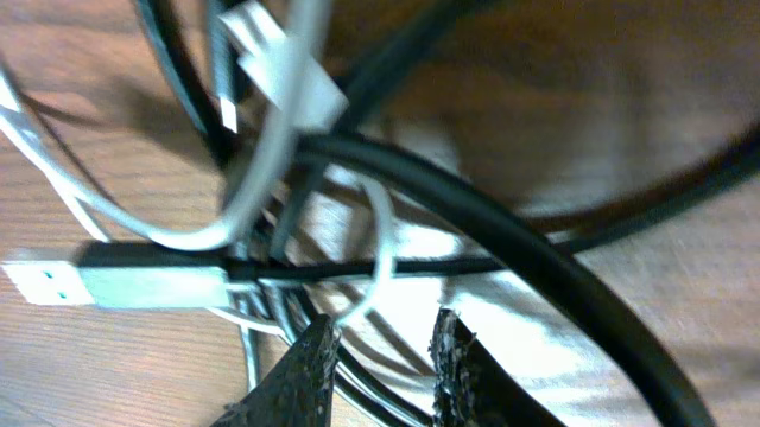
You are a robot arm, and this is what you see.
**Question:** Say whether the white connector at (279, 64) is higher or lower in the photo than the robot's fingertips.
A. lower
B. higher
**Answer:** B

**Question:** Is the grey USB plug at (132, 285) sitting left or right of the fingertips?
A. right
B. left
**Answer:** B

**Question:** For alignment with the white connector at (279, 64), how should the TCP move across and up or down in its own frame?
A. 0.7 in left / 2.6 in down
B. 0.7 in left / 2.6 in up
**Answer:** B

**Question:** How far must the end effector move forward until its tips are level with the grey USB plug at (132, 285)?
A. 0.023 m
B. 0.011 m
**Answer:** B

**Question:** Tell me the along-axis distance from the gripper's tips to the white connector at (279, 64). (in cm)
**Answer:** 0.6 cm

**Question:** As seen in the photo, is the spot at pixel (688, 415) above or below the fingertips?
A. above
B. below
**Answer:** B

